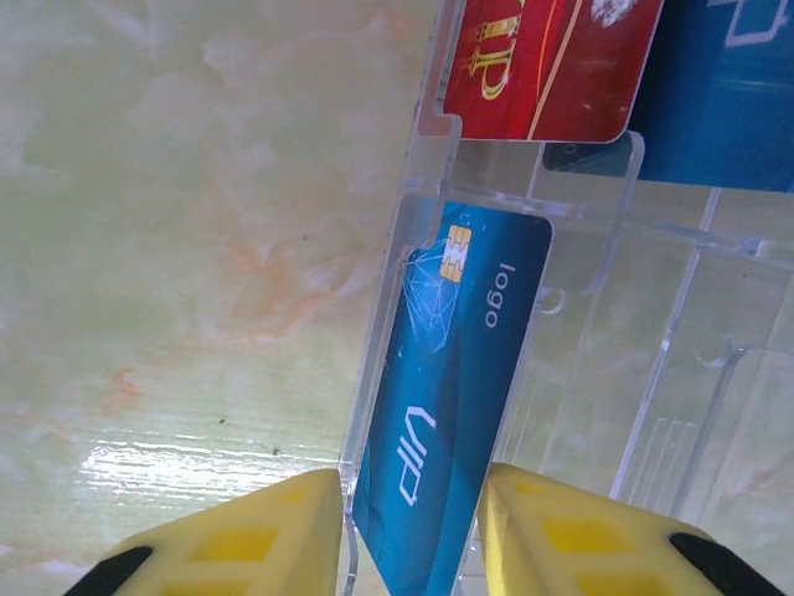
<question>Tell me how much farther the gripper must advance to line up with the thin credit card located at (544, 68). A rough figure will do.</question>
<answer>3 cm</answer>
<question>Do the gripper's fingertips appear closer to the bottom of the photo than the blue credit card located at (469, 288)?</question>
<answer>yes</answer>
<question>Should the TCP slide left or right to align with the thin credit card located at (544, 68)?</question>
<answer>right</answer>
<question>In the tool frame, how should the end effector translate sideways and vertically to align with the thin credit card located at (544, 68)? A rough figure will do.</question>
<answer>2 cm right and 7 cm up</answer>
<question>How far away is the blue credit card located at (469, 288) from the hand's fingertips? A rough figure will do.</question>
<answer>4 cm</answer>
